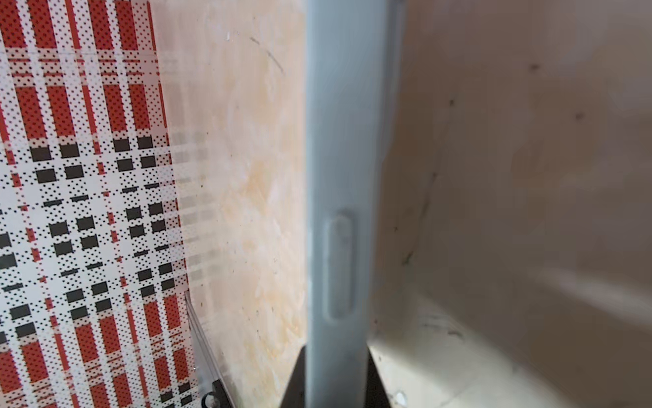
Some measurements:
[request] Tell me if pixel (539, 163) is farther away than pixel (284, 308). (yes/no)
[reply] no
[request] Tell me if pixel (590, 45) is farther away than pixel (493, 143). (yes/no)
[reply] no
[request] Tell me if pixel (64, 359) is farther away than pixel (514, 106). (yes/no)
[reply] yes
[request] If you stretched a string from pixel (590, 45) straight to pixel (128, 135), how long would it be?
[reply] 61.1 cm
